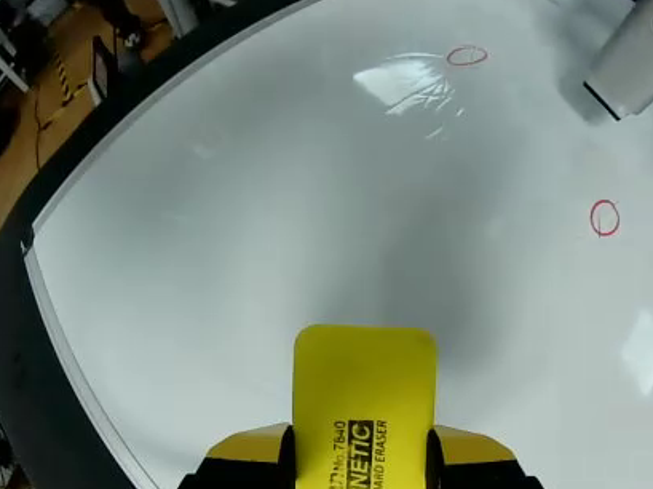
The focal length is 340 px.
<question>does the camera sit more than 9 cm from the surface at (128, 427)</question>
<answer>yep</answer>
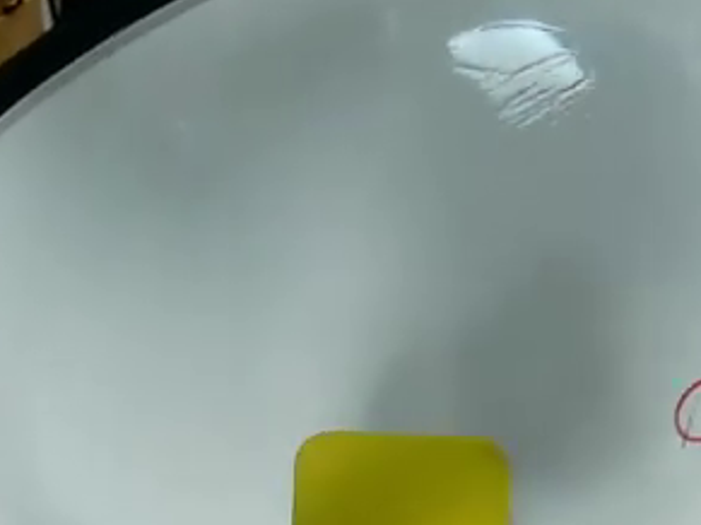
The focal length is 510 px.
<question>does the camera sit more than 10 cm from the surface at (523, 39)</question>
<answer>yep</answer>
